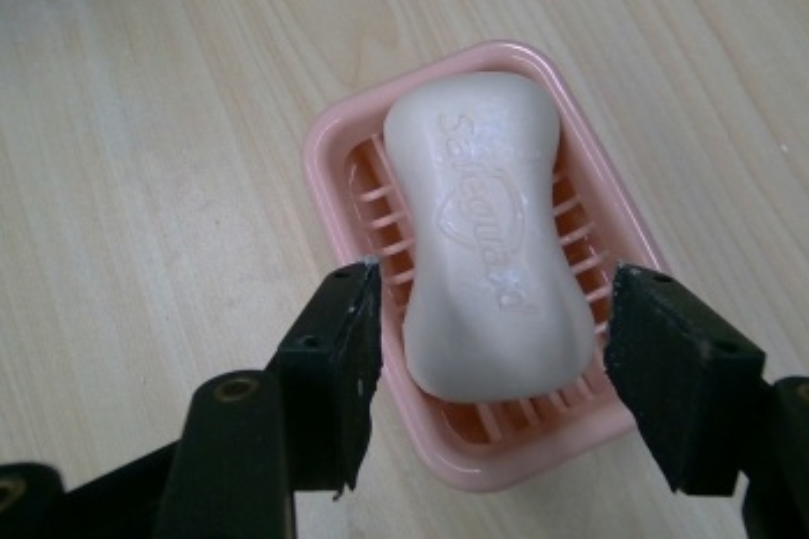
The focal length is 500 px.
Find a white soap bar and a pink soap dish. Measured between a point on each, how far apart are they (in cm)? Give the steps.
White soap bar: pixel (498, 318), depth ≈ 12.4 cm
Pink soap dish: pixel (488, 445), depth ≈ 13.7 cm
Difference in the image plane ≈ 3.6 cm
Depth difference = 13.7 - 12.4 = 1.3 cm
Total distance = √(difference in the image plane² + depth difference²) = √(3.6² + 1.3²) = 3.8 cm
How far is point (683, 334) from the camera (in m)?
0.07
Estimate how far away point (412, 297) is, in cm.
13.5
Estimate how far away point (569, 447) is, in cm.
13.2
